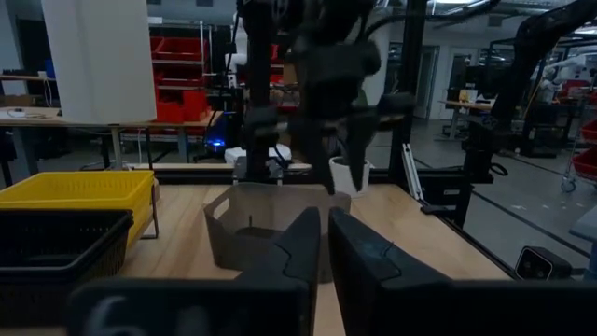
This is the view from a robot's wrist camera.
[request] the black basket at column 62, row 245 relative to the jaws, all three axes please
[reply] 29.2 centimetres to the left, 14.8 centimetres down and 20.3 centimetres forward, gripper frame.
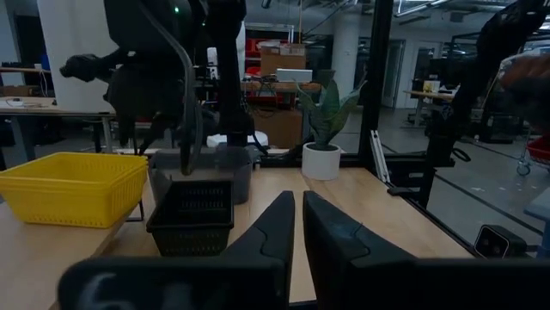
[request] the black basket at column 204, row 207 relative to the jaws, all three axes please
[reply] 14.3 centimetres to the left, 20.3 centimetres down and 34.7 centimetres forward, gripper frame.
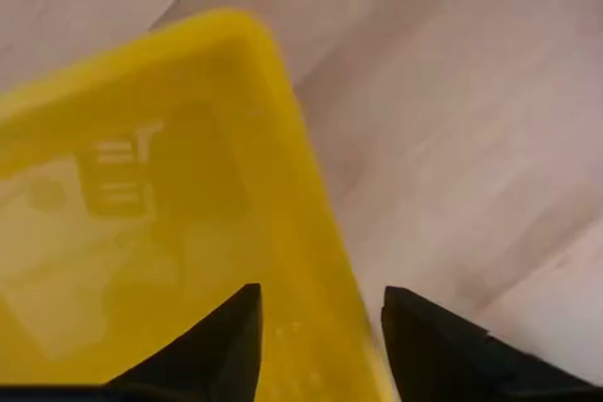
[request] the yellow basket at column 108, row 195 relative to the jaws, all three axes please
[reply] 7.2 centimetres to the left, 1.8 centimetres up and 3.6 centimetres forward, gripper frame.
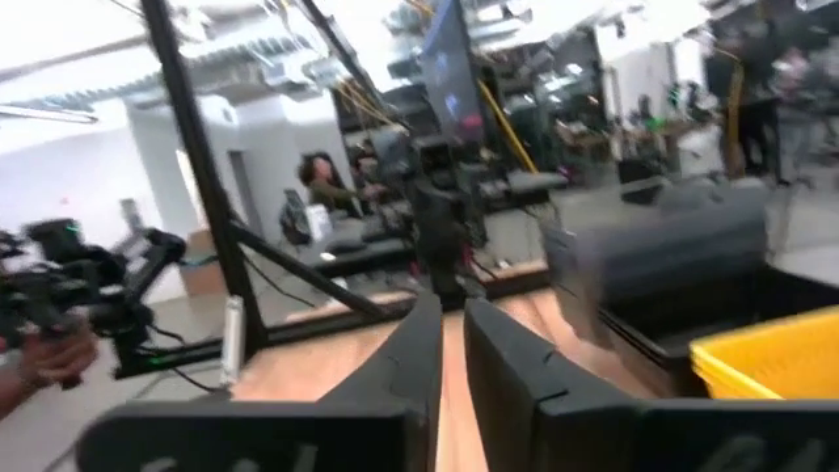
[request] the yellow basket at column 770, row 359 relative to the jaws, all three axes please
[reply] 26.5 centimetres to the right, 14.9 centimetres down and 17.9 centimetres forward, gripper frame.
